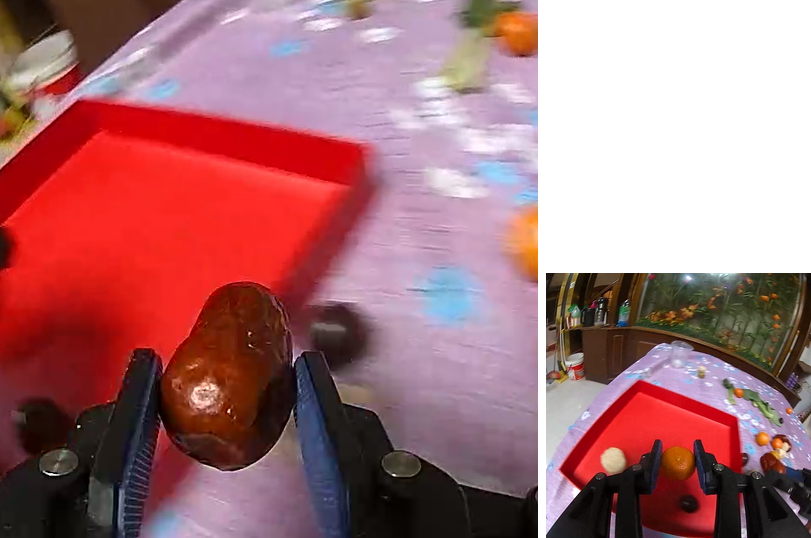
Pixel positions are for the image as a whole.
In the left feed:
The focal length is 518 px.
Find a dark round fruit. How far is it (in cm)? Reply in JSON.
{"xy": [336, 329], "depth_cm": 19.2}
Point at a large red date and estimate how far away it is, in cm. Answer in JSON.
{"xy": [227, 376], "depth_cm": 10.3}
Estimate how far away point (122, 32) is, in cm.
157.4
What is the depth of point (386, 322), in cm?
20.7
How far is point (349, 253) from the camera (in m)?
0.24
